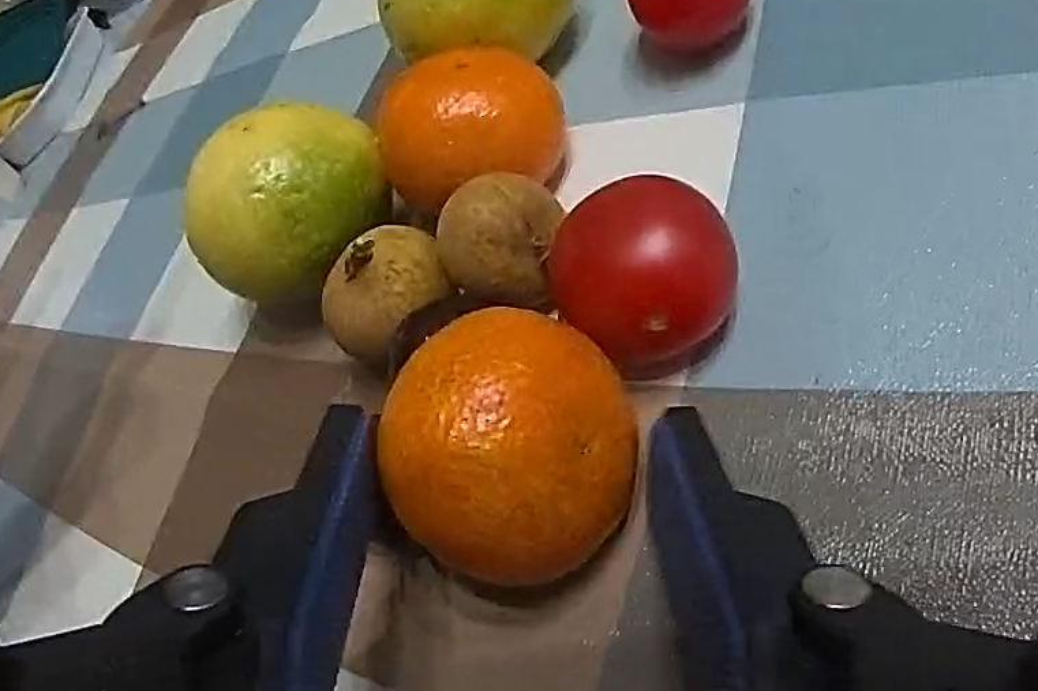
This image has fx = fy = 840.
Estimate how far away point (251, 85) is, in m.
0.362
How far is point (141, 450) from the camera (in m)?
0.244
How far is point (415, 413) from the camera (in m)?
0.127
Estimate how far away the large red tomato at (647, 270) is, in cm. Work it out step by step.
Actual size ≈ 3.5 cm
Opposite edges: (579, 202), (714, 337)
Size in the image = √((714 − 579)² + (337 − 202)²) = 191 px
Depth = focal length × actual size ÷ size in the image = 840 × 3.5 ÷ 191 = 15.4 cm
